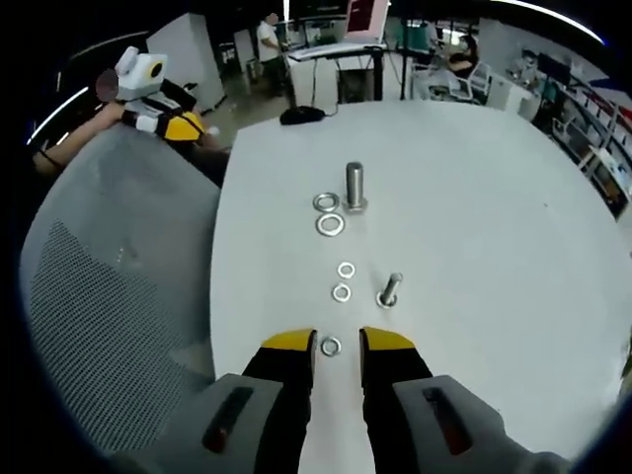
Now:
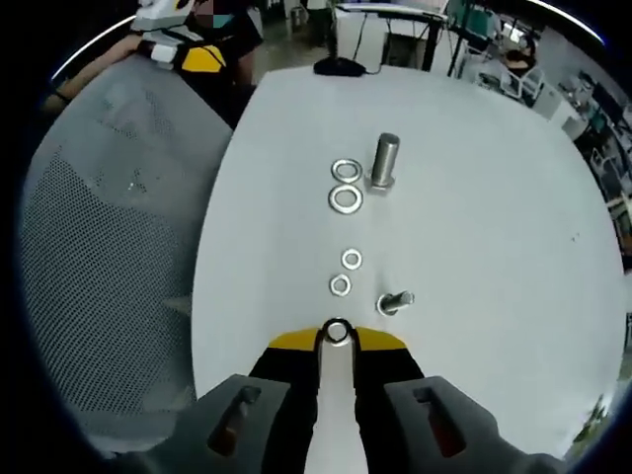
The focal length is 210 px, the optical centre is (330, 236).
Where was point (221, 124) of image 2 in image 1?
[209, 185]
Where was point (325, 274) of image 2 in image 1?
[325, 286]
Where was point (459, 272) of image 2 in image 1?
[442, 258]
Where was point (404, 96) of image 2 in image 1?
[362, 128]
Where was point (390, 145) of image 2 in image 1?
[356, 171]
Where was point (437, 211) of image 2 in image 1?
[410, 216]
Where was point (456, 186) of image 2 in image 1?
[422, 191]
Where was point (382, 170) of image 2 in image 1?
[354, 193]
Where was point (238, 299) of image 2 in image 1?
[254, 325]
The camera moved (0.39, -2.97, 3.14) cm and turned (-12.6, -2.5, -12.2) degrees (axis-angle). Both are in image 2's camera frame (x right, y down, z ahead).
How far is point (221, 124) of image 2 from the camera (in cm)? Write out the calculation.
Match in image 1: (209, 185)
Lens distortion: too large to triangulate
Depth ≈ 26.0 cm
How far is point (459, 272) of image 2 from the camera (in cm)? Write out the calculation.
Match in image 1: (442, 258)
Lens distortion: too large to triangulate
Depth ≈ 18.2 cm
